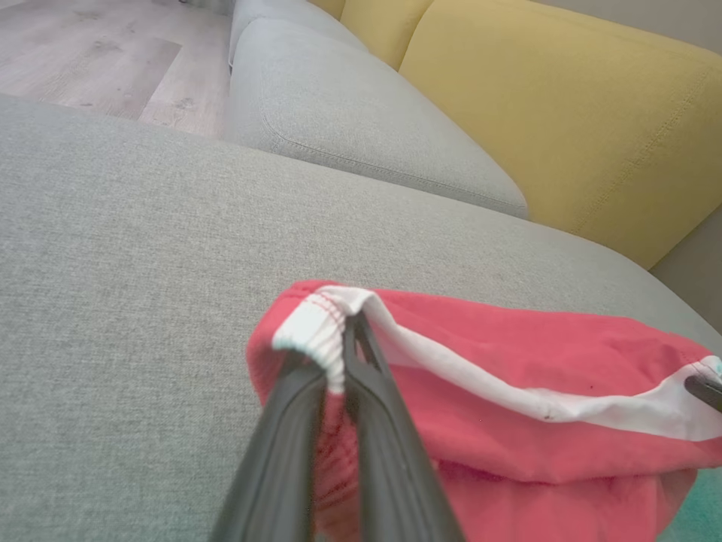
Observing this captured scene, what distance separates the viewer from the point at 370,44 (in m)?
1.789

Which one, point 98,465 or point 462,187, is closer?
point 98,465

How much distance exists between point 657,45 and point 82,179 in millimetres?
902

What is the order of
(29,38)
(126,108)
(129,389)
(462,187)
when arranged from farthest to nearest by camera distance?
(29,38) → (126,108) → (462,187) → (129,389)

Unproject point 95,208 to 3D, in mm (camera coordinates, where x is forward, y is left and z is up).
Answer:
(202, 154, 37)

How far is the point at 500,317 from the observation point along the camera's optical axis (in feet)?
0.772

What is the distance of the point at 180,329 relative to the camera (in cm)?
16.5

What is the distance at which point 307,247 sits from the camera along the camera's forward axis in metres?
0.249

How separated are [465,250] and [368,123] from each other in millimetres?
393

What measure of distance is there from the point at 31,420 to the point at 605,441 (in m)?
0.252

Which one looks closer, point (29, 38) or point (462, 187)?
point (462, 187)

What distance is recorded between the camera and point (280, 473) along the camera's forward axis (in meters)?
0.057

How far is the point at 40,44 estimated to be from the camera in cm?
127.9

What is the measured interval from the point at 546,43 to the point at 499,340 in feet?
2.972

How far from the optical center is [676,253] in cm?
82.2

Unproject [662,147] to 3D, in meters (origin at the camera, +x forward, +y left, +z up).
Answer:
(0.635, -0.500, 0.204)

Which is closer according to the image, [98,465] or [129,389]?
[98,465]

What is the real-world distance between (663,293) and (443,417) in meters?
0.539

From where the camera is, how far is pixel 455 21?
1214mm

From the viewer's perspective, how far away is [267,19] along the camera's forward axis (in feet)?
4.193

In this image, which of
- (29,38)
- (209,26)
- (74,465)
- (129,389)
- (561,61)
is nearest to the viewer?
(74,465)

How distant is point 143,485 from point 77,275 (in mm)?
105

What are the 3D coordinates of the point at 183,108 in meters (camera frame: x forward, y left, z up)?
(1.297, 0.642, 0.591)
